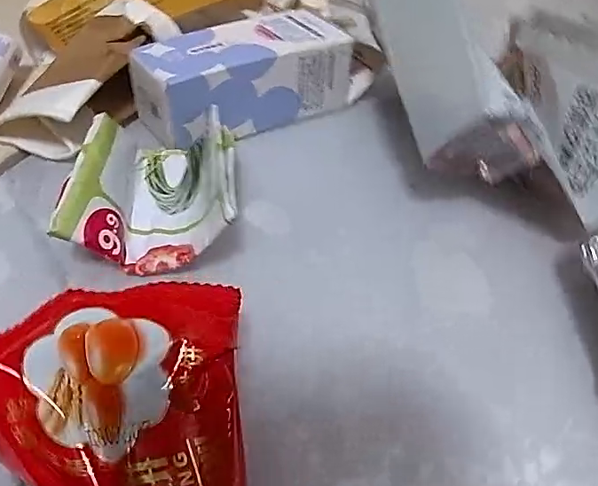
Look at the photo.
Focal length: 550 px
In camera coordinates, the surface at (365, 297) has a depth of 180 mm.
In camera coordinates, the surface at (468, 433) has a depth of 151 mm.
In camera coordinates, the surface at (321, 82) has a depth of 236 mm.
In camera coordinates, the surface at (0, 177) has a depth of 208 mm.
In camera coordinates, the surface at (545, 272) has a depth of 197 mm.
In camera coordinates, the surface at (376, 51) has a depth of 247 mm.
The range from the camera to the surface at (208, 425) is 107 mm.
